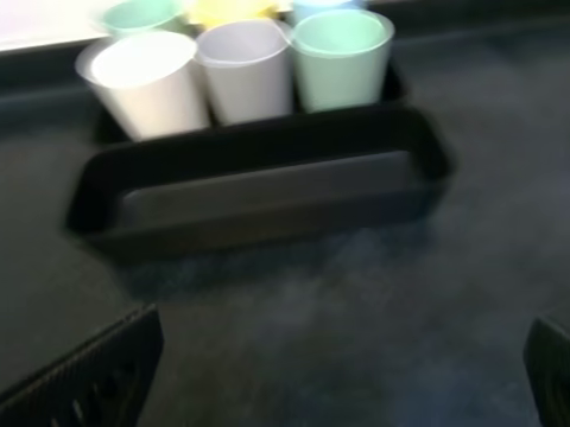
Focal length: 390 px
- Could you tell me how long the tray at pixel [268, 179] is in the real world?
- 0.261 m.
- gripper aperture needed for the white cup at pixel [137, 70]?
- 0.071 m.
